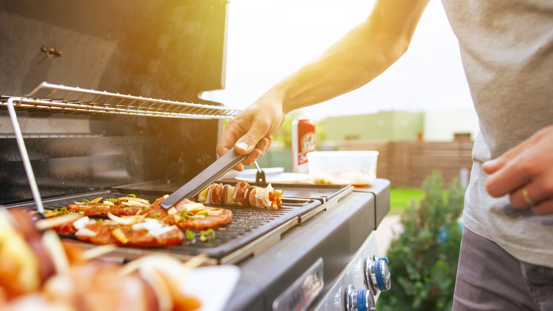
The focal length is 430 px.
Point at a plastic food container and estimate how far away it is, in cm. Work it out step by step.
Position in the image: (343, 167)
Opposite edges: (309, 166), (376, 167)
Span in the image = √((376 - 309)² + (167 - 166)²) = 67 px
Actual span ≈ 17.6 cm
Depth = focal length × actual span / span in the image = 430 × 17.6 / 67 = 113.0 cm
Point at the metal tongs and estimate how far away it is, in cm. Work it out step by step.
Position in the image: (204, 178)
Opposite edges: (162, 207), (246, 155)
Span in the image = √((246 - 162)² + (207 - 155)²) = 99 px
Actual span ≈ 16.1 cm
Depth = focal length × actual span / span in the image = 430 × 16.1 / 99 = 69.9 cm
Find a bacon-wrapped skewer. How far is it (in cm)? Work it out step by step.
Position in the image: (242, 196)
Opposite edges: (199, 194), (279, 197)
Span in the image = √((279 - 199)² + (197 - 194)²) = 80 px
Actual span ≈ 15.5 cm
Depth = focal length × actual span / span in the image = 430 × 15.5 / 80 = 83.3 cm
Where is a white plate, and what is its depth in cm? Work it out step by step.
Position in the image: (275, 177)
Opposite edges: (234, 177), (309, 177)
Span in the image = 309 - 234 = 75 px
Actual span ≈ 20.2 cm
Depth = focal length × actual span / span in the image = 430 × 20.2 / 75 = 115.8 cm
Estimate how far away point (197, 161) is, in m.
1.092
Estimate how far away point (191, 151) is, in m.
1.080
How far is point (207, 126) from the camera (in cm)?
109.7
